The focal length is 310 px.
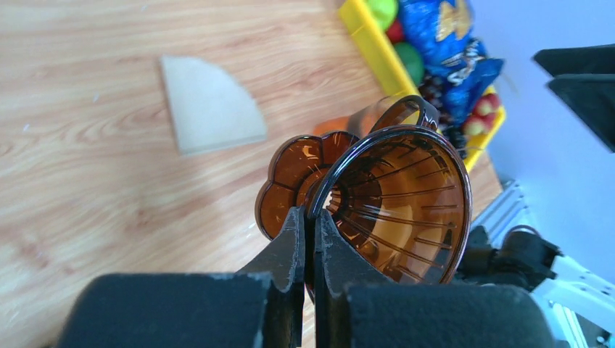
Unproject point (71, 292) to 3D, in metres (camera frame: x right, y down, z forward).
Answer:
(-0.225, 0.108, 0.289)

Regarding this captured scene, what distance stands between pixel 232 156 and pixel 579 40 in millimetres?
677

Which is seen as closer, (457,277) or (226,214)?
(226,214)

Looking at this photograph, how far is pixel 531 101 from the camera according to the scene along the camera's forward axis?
0.68 m

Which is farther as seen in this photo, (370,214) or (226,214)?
(226,214)

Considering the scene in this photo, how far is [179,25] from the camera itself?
38.5 cm

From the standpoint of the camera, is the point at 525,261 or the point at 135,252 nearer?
the point at 135,252

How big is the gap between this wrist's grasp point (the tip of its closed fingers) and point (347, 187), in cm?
5.0

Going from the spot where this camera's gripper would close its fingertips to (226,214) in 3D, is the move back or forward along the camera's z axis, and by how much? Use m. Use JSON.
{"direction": "forward", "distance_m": 0.229}

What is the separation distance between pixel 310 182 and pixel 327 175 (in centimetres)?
3.1

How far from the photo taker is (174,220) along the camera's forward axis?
1.135ft

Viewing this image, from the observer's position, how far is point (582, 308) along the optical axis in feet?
1.46

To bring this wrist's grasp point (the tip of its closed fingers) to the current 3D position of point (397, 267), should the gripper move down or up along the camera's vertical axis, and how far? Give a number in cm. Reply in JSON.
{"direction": "down", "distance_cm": 3.6}

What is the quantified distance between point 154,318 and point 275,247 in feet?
0.21

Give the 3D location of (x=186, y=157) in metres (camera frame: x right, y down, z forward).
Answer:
(-0.147, -0.022, 0.364)

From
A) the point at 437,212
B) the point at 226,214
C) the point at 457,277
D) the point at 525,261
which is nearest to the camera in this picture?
the point at 437,212

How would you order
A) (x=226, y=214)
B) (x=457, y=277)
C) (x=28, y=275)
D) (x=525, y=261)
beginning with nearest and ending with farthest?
1. (x=28, y=275)
2. (x=226, y=214)
3. (x=525, y=261)
4. (x=457, y=277)

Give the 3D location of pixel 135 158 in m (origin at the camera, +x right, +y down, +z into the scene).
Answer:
(-0.192, -0.020, 0.336)

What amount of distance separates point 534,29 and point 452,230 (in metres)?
0.67

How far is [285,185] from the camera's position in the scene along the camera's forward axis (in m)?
0.16

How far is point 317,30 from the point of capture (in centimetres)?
50.5

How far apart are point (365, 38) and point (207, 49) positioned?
26.0 cm

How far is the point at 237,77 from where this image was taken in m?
0.41

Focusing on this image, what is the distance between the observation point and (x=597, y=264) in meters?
0.71

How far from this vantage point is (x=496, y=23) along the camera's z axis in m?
0.68

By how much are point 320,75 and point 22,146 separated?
1.223 feet

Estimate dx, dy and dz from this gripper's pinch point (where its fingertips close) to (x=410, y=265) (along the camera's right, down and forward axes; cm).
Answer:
(5.8, 3.5, 3.4)
